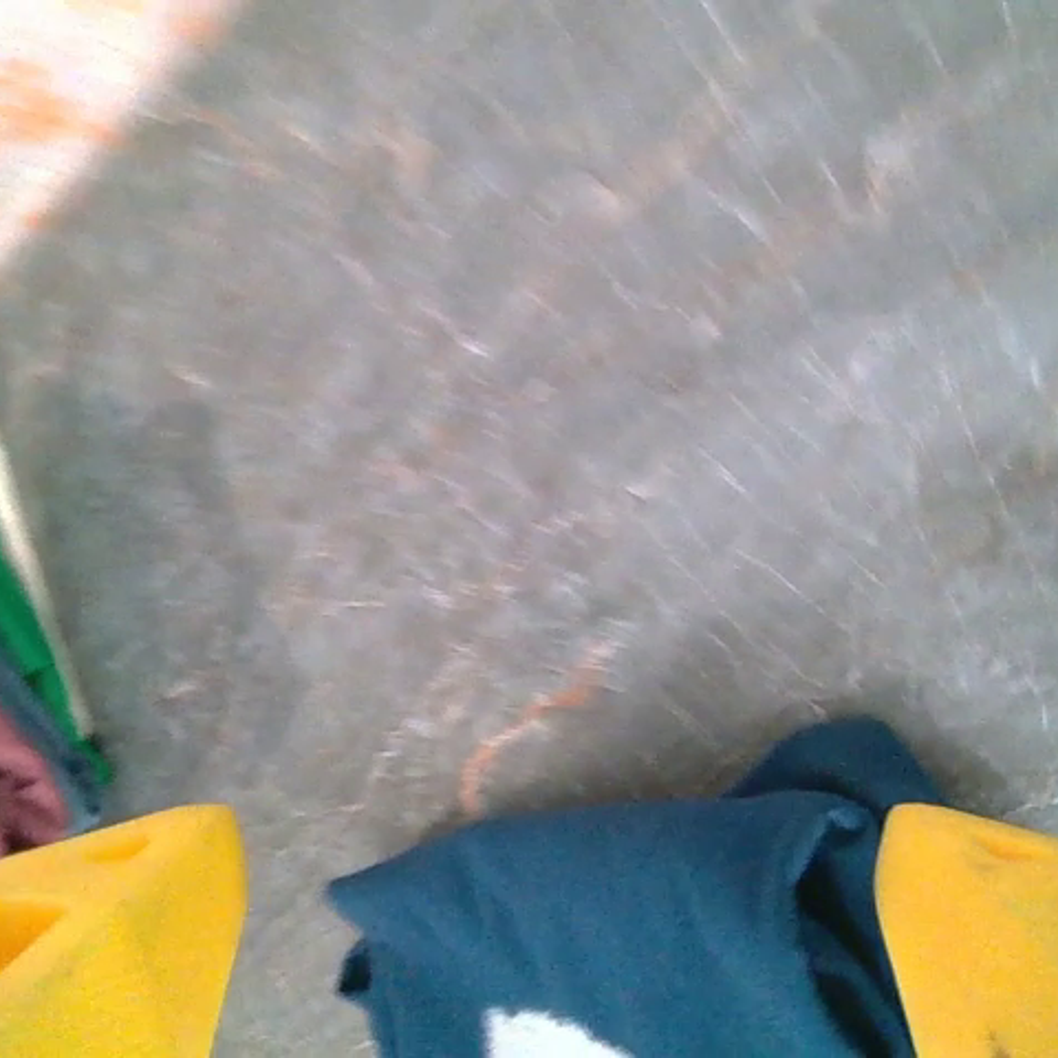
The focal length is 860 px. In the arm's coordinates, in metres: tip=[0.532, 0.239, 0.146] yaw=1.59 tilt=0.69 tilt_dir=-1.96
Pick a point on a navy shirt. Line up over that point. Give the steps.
Navy shirt: pixel (660, 913)
Going straight down, the gripper lands at: (903, 587)
Gap right in the picture ≈ -0.034 m
Gap up in the picture ≈ -0.070 m
Picture right, in the arm's axes = (cos(yaw), sin(yaw)) = (cos(1.59), sin(1.59)) = (-0.019, 1.000)
Picture up, in the arm's axes = (-sin(yaw), cos(yaw)) = (-1.000, -0.019)
Move = gap right × picture right + gap up × picture up = -0.034 × (-0.019, 1.000) + (-0.070) × (-1.000, -0.019) = (0.071, -0.033) m
Target = tip + move = (0.532, 0.239) + (0.071, -0.033) = (0.603, 0.206) m
Length of the move = √(0.071² + (-0.033)²) = 0.078 m
Lined up before the move (within 0.02 m)? 0.078 ≥ 0.02, so no
